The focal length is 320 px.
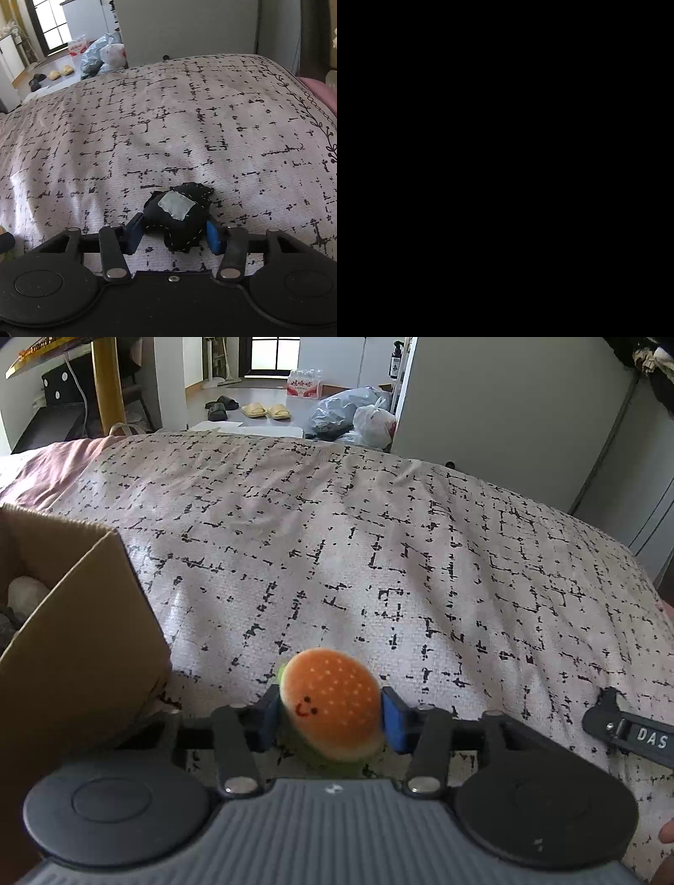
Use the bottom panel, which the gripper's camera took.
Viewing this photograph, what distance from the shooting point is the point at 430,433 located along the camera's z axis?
1.049 metres

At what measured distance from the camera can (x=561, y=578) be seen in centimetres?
24.4

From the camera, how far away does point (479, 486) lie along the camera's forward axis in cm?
32.0

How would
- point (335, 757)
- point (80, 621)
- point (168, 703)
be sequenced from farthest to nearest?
1. point (168, 703)
2. point (335, 757)
3. point (80, 621)

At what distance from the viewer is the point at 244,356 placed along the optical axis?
6.688 ft

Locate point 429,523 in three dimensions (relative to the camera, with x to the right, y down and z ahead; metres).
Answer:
(0.087, -0.085, 0.263)

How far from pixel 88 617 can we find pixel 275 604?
0.119 metres

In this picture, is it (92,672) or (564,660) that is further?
(564,660)

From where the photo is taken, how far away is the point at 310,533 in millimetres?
240

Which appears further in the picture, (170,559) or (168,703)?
(170,559)

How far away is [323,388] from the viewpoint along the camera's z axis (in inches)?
73.35

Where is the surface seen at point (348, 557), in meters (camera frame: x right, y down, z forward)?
(0.011, -0.045, 0.225)

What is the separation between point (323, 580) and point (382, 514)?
0.324ft

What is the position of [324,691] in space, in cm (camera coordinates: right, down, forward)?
(-0.3, 3.0, 12.5)

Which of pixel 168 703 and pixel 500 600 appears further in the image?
pixel 500 600

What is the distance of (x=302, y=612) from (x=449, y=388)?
3.882 feet

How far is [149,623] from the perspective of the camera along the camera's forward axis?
0.387 feet

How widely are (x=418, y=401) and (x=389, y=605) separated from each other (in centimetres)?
114.7

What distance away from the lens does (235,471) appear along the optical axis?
29.0 centimetres

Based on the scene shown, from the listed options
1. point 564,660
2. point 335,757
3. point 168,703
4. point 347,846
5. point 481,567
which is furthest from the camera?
point 481,567

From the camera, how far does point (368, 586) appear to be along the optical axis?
0.209m

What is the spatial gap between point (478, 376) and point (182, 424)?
144.1cm

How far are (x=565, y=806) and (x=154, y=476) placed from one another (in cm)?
39.6
